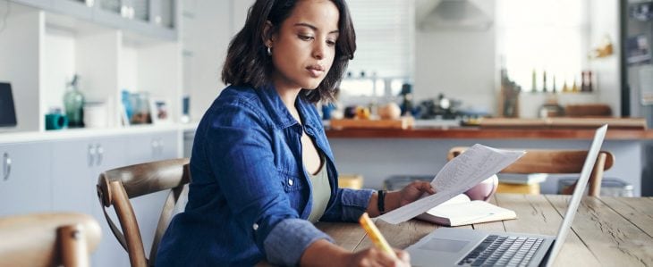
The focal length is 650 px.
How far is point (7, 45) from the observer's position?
295cm

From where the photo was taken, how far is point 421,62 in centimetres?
673

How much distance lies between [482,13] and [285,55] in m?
5.50

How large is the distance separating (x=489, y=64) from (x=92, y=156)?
451 centimetres

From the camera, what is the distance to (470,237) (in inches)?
47.6

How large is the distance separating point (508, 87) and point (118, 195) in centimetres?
579

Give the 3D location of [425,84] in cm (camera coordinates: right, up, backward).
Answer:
(103, 51, -676)

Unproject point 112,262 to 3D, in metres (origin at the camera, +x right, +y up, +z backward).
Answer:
(-1.14, -0.68, -3.45)

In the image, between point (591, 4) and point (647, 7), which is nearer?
point (647, 7)

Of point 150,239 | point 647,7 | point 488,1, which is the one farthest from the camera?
point 488,1

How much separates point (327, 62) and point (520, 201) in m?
0.74

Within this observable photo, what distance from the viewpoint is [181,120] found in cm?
462

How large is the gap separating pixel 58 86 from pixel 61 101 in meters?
0.09

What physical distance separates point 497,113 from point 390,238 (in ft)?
18.6

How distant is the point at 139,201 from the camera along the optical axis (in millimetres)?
3791

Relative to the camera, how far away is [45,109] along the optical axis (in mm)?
3486

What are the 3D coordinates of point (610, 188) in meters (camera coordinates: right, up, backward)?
(1.28, -0.25, -2.92)

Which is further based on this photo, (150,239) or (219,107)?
(150,239)

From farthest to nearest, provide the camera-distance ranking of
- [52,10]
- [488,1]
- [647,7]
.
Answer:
[488,1] > [647,7] > [52,10]

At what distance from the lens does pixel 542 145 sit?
3311 mm

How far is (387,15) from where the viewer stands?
22.1ft

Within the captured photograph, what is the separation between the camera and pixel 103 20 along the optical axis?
350cm

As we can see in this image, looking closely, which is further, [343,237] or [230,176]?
[343,237]
